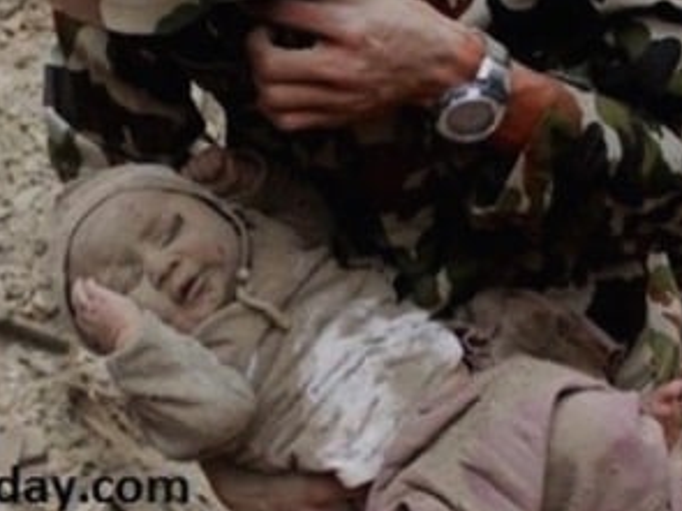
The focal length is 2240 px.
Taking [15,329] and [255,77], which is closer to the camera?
[255,77]

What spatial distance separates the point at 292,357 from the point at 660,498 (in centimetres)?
44

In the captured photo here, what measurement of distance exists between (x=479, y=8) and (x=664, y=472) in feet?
1.82

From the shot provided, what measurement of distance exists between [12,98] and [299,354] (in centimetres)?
257

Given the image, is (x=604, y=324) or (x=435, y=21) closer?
(x=435, y=21)

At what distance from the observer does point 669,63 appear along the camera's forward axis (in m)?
2.57

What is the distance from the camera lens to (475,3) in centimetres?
251

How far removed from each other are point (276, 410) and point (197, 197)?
0.26 meters

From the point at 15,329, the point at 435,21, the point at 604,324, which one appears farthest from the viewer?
the point at 15,329

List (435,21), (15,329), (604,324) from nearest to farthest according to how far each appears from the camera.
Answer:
(435,21) < (604,324) < (15,329)

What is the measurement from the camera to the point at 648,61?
257cm

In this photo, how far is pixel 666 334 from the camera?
9.16 ft

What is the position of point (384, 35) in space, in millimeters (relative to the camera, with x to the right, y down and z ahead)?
(46, -230, 2352)

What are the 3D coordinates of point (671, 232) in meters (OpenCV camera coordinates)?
(0.40, -0.03, 2.72)

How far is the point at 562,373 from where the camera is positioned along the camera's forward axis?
8.04 ft

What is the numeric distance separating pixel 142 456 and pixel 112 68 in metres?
1.72

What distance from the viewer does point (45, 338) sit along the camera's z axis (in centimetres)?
446

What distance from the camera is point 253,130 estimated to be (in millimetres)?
2657

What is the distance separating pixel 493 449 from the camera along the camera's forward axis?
2370 millimetres

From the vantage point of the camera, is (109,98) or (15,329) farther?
(15,329)

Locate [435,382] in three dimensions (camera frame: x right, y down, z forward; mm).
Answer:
(107, 144, 2539)

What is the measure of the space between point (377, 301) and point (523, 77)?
0.33 metres

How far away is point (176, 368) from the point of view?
2.42m
